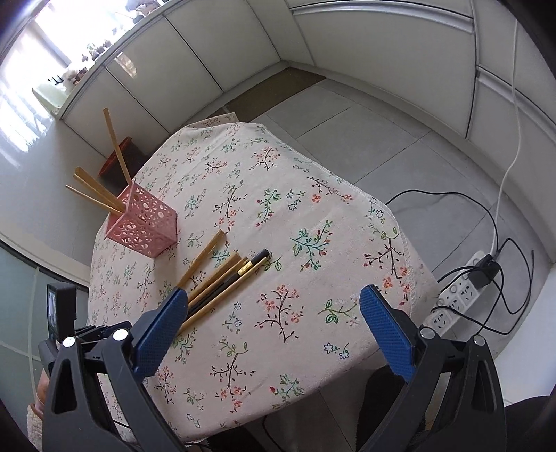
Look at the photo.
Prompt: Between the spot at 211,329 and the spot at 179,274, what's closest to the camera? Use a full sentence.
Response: Of the spot at 211,329 and the spot at 179,274, nearest the camera position is the spot at 211,329.

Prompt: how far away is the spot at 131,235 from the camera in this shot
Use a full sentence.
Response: The range from the camera to the spot at 131,235 is 26.2 centimetres.

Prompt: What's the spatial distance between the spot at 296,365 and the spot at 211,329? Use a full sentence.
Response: The spot at 296,365 and the spot at 211,329 are 10.6 centimetres apart.

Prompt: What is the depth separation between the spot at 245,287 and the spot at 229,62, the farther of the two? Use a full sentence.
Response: The depth of the spot at 229,62 exceeds that of the spot at 245,287 by 66.5 centimetres.

